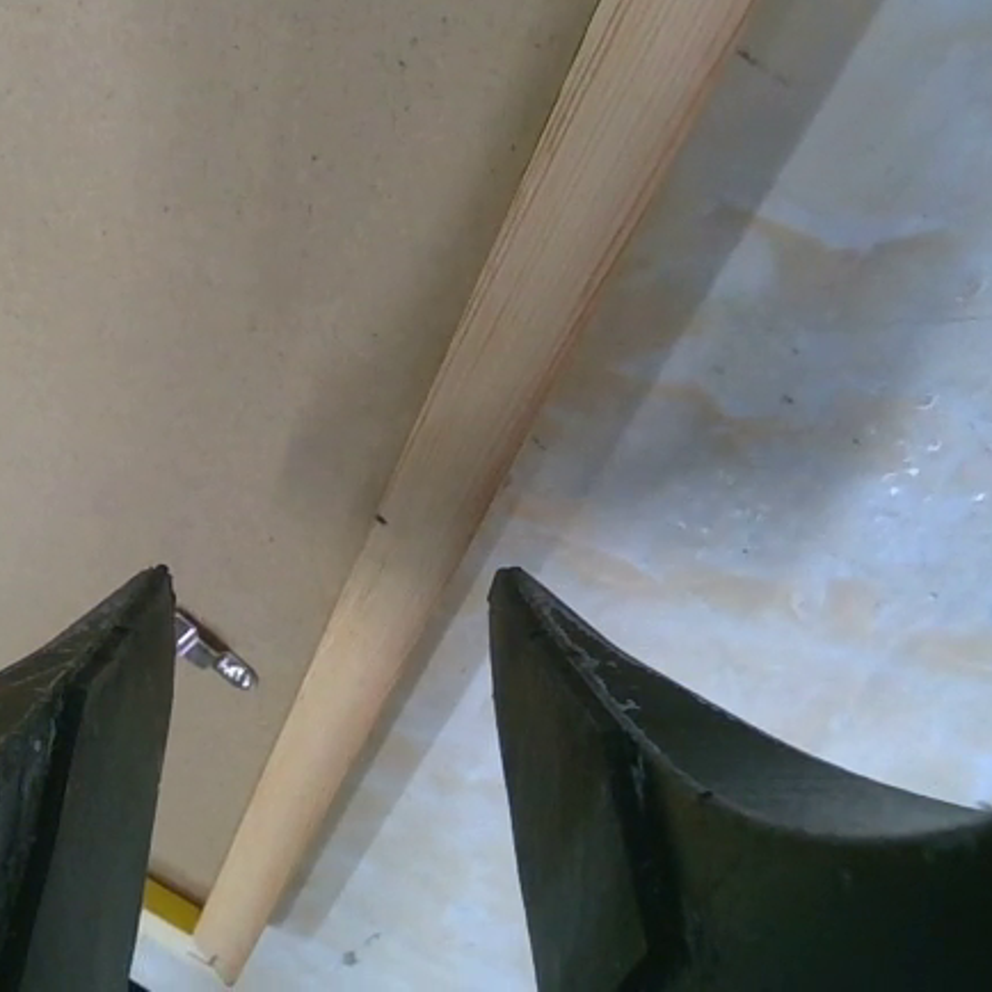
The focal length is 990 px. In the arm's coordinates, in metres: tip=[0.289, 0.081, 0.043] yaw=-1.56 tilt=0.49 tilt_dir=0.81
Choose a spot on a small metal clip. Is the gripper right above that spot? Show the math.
Small metal clip: at (200, 648)
Spot straight below the gripper: (372, 525)
Gap right in the image ≈ -0.044 m
Gap up in the image ≈ -0.053 m
Image right, in the arm's axes = (cos(yaw), sin(yaw)) = (cos(-1.56), sin(-1.56)) = (0.011, -1.000)
Image up, in the arm's axes = (-sin(yaw), cos(yaw)) = (1.000, 0.011)
Move = gap right × image right + gap up × image up = -0.044 × (0.011, -1.000) + (-0.053) × (1.000, 0.011) = (-0.053, 0.043) m
New position = tip + move = (0.289, 0.081) + (-0.053, 0.043) = (0.236, 0.124) m
Distance to move = √((-0.053)² + 0.043²) = 0.068 m
Lined up (within 0.02 m)? 0.068 ≥ 0.02, so no
